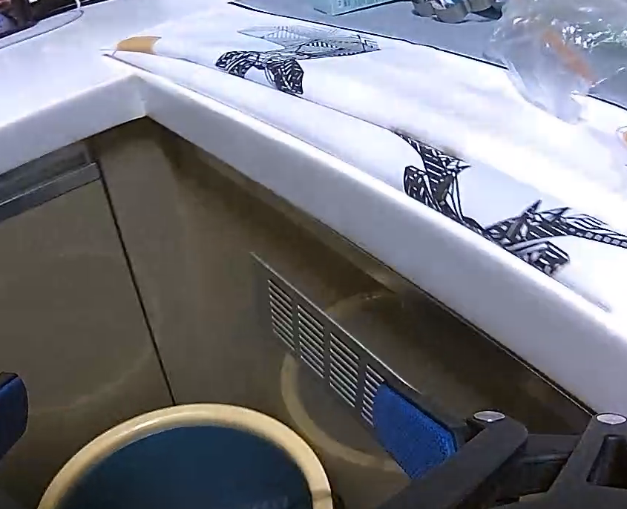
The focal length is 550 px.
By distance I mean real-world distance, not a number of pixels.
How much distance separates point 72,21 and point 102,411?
18.19 inches

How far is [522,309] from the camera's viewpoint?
190mm

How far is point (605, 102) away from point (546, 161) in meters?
0.109

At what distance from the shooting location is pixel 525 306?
0.189 metres

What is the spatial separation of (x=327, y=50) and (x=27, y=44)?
388 millimetres

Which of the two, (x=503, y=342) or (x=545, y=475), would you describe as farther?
(x=503, y=342)

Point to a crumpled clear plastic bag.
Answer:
[607,28]

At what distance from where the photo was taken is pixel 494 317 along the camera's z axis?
0.205 meters

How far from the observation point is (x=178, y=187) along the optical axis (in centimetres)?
46.6

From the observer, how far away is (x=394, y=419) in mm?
121

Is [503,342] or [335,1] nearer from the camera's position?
[503,342]

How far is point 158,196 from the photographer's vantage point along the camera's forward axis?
1.528 ft

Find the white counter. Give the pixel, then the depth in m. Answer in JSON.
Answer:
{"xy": [29, 102], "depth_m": 0.380}

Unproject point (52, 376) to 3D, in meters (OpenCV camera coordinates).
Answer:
(-0.251, 0.121, 0.490)

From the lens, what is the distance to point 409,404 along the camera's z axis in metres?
0.116

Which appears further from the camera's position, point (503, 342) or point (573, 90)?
point (573, 90)

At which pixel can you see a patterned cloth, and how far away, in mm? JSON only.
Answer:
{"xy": [467, 139], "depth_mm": 257}

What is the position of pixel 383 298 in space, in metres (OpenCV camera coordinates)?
(0.039, 0.024, 0.305)

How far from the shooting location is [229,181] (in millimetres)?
393

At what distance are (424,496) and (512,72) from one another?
12.42 inches
